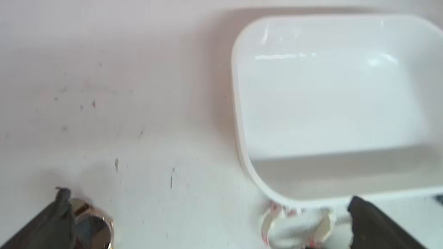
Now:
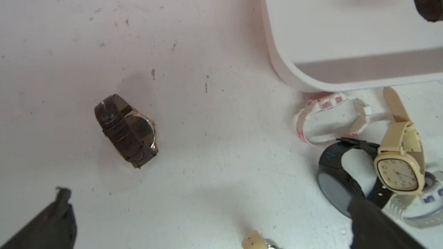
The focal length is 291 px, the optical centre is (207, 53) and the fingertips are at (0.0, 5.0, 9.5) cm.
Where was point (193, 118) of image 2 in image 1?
[155, 217]
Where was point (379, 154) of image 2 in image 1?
out of view
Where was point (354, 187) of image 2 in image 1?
out of view
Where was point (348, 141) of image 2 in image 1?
out of view
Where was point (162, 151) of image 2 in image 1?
out of view
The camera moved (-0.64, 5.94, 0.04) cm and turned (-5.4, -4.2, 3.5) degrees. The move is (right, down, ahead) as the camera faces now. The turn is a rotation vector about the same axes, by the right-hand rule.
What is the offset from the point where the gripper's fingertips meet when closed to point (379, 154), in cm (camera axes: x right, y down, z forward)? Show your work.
Match in image 1: out of view, so can't triangulate
Depth: about 25.2 cm
Right of the camera: about 15.0 cm
Down from the camera: about 8.2 cm
From the fingertips = (right, down, depth) - fingertips = (15.0, 8.2, 25.2) - (0.0, 5.0, 9.5) = (15.0, 3.2, 15.7) cm
Between the fingers? no
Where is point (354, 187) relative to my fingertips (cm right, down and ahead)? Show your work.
Match in image 1: out of view, so can't triangulate
Depth: about 22.8 cm
Right of the camera: about 11.6 cm
Down from the camera: about 9.9 cm
From the fingertips = (right, down, depth) - fingertips = (11.6, 9.9, 22.8) - (0.0, 5.0, 9.5) = (11.6, 4.9, 13.3) cm
Between the fingers? no
